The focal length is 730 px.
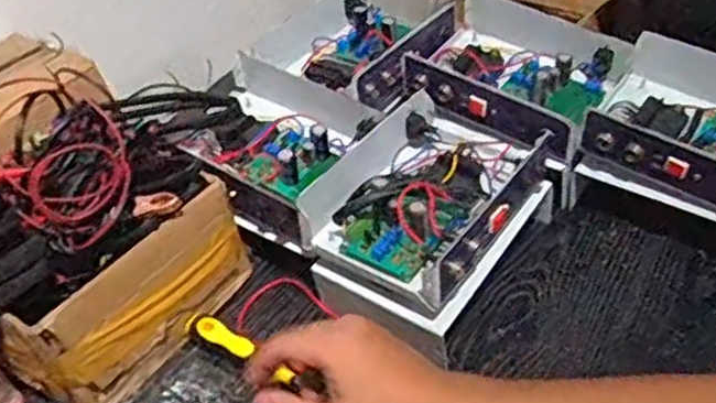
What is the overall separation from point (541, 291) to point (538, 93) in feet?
0.70

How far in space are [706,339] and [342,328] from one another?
38.5 cm

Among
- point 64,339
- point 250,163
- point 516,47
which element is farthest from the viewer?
point 516,47

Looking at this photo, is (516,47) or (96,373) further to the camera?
(516,47)

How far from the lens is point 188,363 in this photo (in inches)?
26.33

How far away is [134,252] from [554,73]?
17.68 inches

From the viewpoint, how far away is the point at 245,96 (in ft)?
2.67

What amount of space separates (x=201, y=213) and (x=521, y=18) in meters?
0.42

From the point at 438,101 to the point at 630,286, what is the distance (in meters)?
0.27

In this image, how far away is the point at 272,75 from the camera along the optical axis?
78.5 cm

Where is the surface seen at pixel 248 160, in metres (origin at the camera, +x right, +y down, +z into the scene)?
(-0.106, -0.041, 0.724)

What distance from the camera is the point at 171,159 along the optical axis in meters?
0.68

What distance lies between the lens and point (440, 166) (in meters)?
0.69

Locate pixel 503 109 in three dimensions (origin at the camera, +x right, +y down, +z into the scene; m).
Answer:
(0.147, -0.093, 0.722)

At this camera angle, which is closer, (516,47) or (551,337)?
(551,337)

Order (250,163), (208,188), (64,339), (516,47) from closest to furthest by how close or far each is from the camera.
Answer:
(64,339) < (208,188) < (250,163) < (516,47)

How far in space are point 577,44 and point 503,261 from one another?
26.1 cm

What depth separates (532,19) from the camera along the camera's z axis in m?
0.81

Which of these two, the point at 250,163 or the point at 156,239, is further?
the point at 250,163

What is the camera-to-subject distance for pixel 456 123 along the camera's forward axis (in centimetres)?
76.4

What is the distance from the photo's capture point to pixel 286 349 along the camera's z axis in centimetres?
50.6

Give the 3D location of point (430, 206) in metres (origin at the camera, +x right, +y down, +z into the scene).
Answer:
(0.062, 0.004, 0.623)

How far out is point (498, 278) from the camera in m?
0.71
